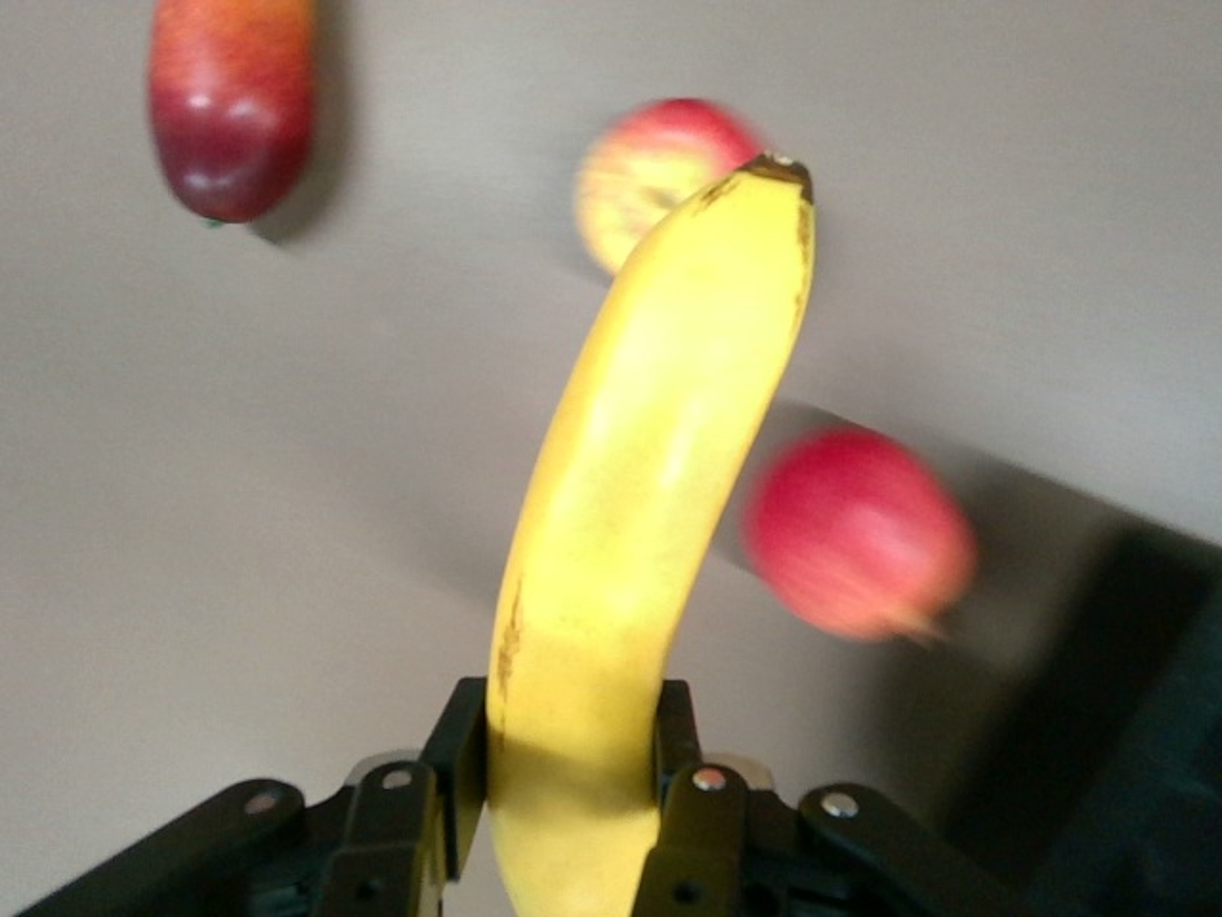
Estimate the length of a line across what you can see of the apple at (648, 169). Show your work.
True span ≈ 6.4 cm
Endpoints: (579, 228), (720, 108)
Span in pixels = √((720 − 579)² + (228 − 108)²) = 185 px
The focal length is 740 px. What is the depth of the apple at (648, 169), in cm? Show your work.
Distance from the camera = focal length × true span / span in pixels = 740 × 6.4 / 185 = 25.6 cm
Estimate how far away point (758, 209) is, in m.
0.129
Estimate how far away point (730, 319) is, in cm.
12.7
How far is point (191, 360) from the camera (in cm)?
38.0
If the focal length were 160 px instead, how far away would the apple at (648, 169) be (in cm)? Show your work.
Distance from the camera = focal length × true span / span in pixels = 160 × 6.4 / 185 = 5.5 cm
